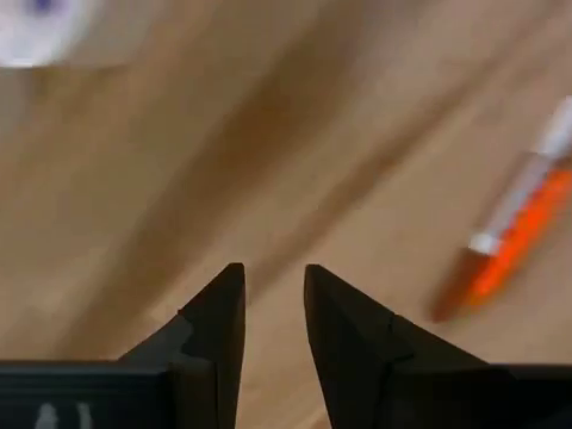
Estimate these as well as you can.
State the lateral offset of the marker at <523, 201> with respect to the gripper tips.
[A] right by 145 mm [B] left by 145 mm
A
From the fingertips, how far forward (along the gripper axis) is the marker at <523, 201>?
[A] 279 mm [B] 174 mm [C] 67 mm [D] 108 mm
D
